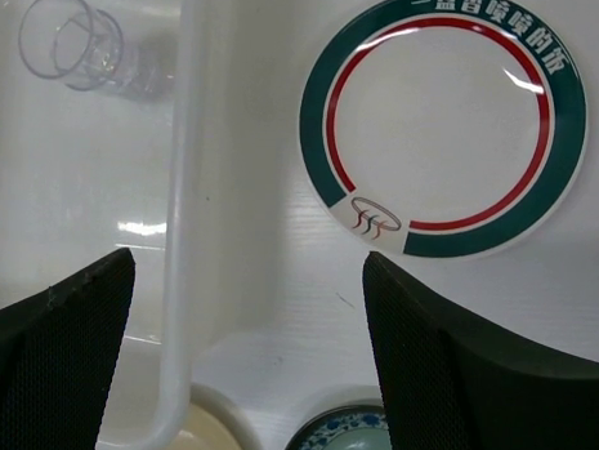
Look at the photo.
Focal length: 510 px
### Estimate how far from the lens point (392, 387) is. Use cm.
12.2 cm

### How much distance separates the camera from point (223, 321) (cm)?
42.4 cm

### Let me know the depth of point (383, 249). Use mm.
390 mm

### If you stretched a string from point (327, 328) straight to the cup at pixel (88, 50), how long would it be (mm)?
274 mm

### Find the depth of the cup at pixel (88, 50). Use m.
0.343 m

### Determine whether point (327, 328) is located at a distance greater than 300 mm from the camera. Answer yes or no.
yes

